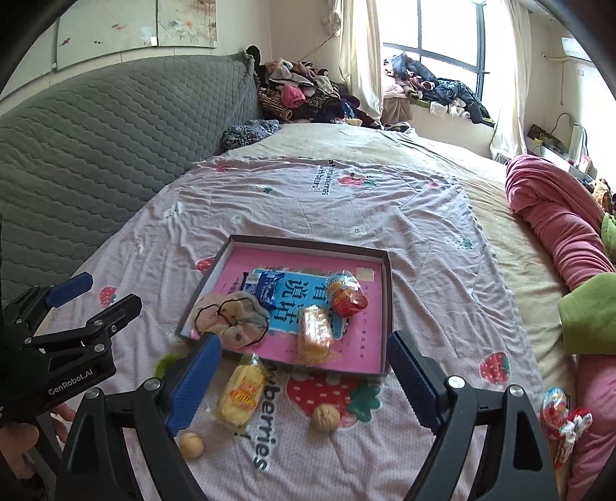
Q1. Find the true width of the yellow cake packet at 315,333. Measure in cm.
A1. 4 cm

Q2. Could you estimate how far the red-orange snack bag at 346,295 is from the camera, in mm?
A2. 317 mm

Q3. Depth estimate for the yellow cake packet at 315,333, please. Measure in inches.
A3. 11 in

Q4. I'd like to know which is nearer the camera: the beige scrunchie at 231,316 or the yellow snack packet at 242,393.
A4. the yellow snack packet

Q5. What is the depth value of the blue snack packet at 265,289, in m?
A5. 0.36 m

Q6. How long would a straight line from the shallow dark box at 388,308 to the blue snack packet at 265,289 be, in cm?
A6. 19 cm

